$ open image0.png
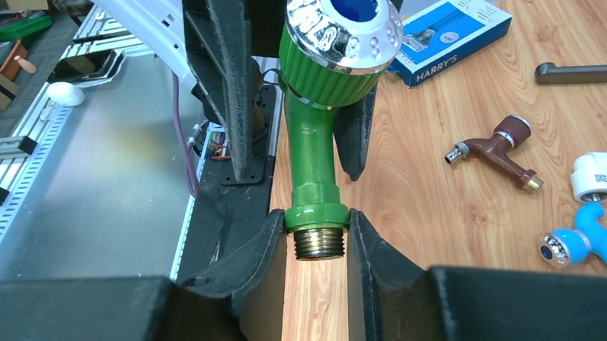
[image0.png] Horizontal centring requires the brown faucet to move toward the left.
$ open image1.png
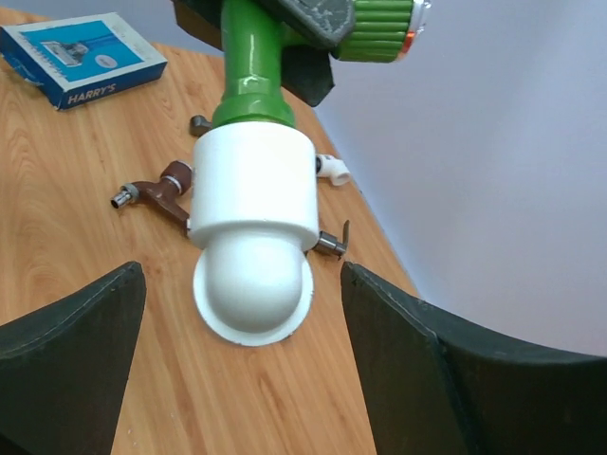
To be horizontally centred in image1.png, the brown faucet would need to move right.
